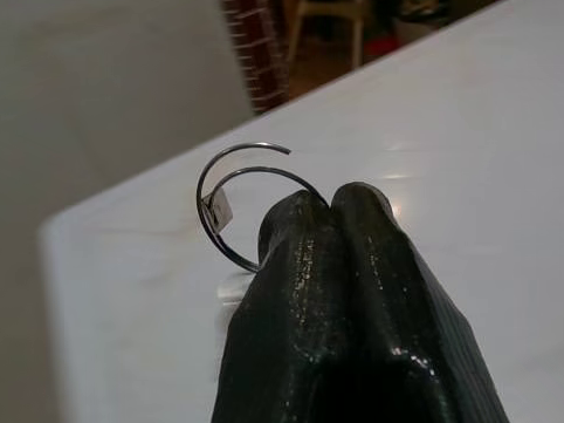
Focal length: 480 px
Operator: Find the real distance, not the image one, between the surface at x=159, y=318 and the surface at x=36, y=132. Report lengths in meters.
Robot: ~0.659 meters
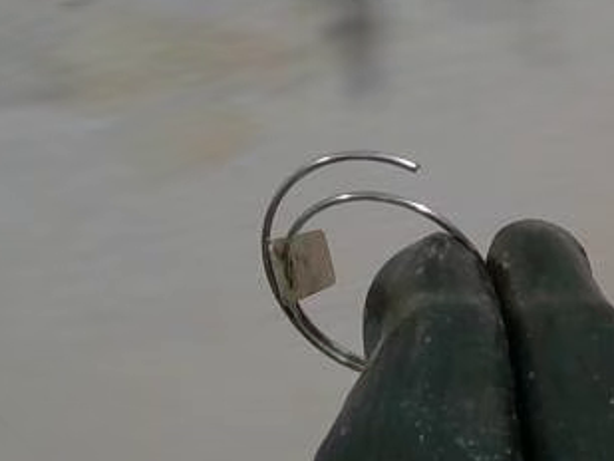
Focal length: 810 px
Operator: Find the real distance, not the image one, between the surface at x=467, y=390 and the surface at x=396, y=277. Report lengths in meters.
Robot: ~0.027 meters
